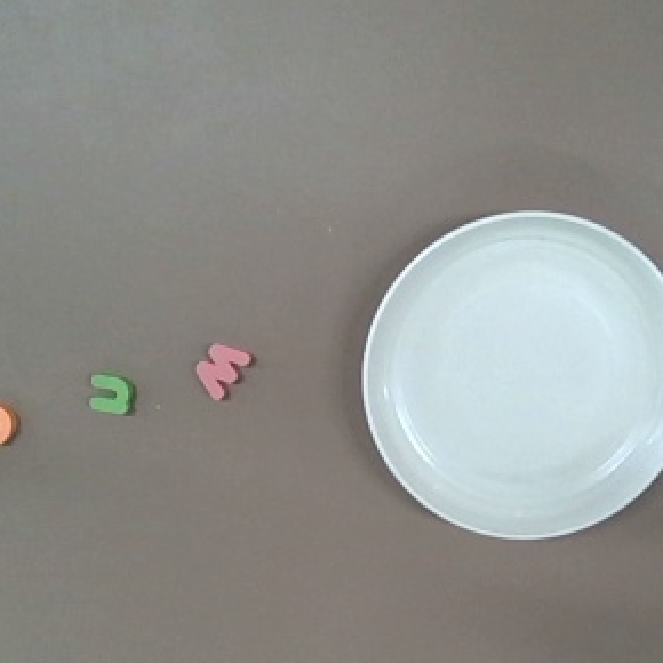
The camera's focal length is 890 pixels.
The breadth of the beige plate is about 20 centimetres.
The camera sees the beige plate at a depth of 55 centimetres.
